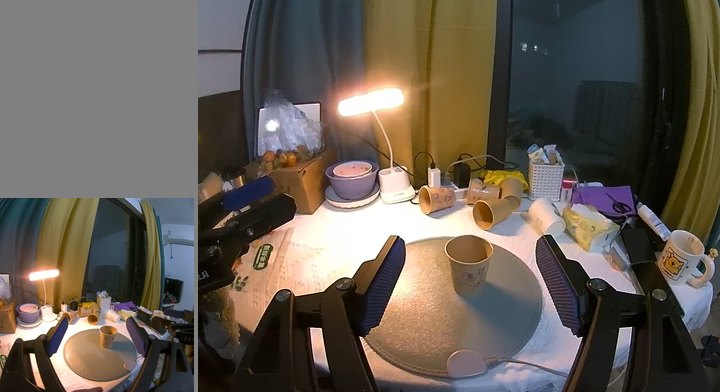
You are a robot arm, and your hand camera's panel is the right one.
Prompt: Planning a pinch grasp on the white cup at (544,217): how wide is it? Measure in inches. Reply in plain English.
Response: The estimated width of the white cup at (544,217) is 2.7 inches.

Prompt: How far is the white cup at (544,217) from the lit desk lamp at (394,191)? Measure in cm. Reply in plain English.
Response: The straight-line distance between the white cup at (544,217) and the lit desk lamp at (394,191) is 42.8 centimetres.

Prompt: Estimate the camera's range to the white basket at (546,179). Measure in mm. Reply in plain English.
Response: The camera is separated from the white basket at (546,179) by 642 millimetres.

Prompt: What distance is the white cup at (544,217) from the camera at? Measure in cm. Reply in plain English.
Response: The camera is separated from the white cup at (544,217) by 49.4 centimetres.

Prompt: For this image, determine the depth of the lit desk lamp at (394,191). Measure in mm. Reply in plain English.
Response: Looking through the camera, the lit desk lamp at (394,191) is about 651 millimetres away.

